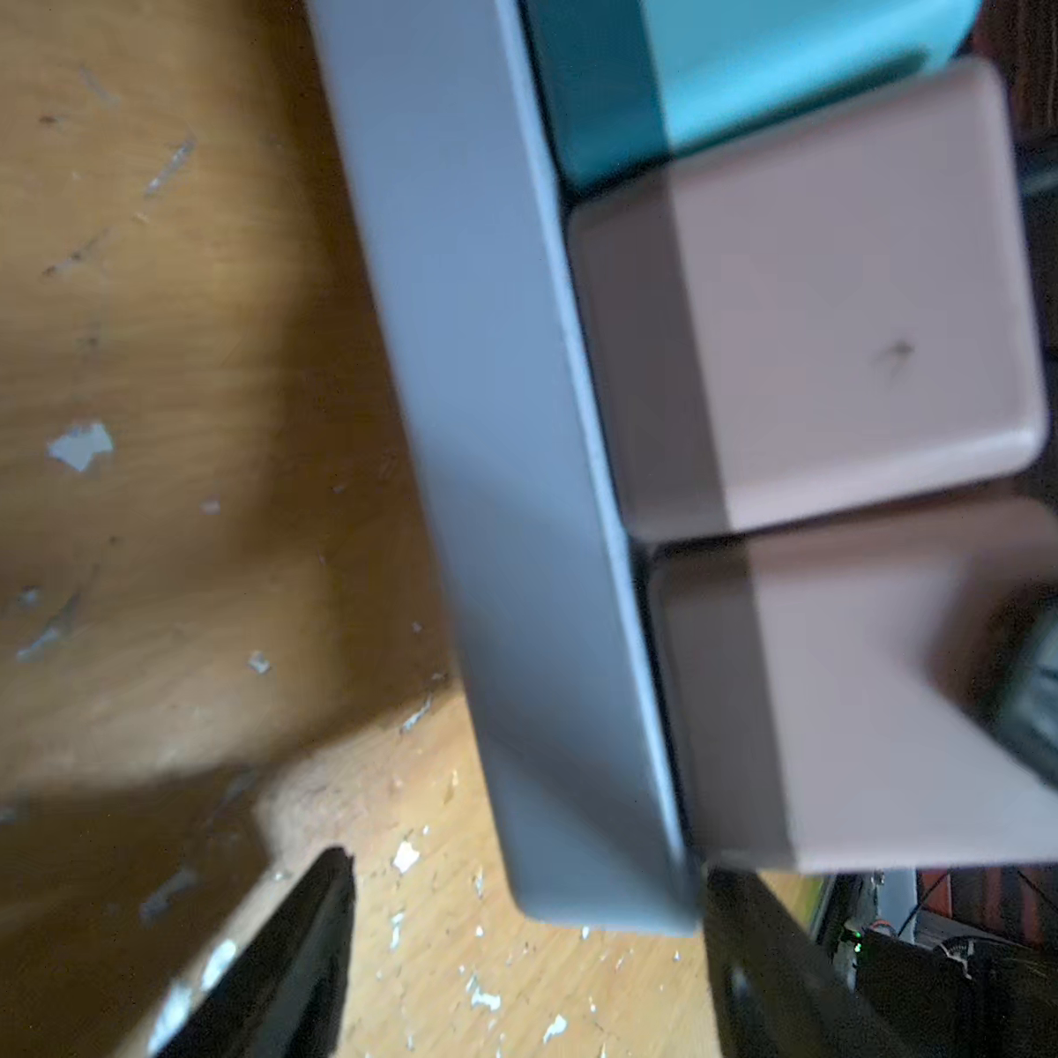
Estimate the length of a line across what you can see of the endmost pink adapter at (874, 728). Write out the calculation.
Actual span ≈ 4.1 cm
Edges: (856, 518), (887, 868)
Span in pixels = sqrt((887 - 856)^2 + (868 - 518)^2) = 351 px
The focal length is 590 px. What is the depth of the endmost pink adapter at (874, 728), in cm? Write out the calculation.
Depth = focal length * actual span / span in pixels = 590 * 4.1 / 351 = 6.9 cm
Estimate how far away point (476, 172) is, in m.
0.069
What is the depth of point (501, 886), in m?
0.145
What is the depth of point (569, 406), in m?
0.070
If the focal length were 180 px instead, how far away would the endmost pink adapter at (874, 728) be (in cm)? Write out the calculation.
Depth = focal length * actual span / span in pixels = 180 * 4.1 / 351 = 2.1 cm
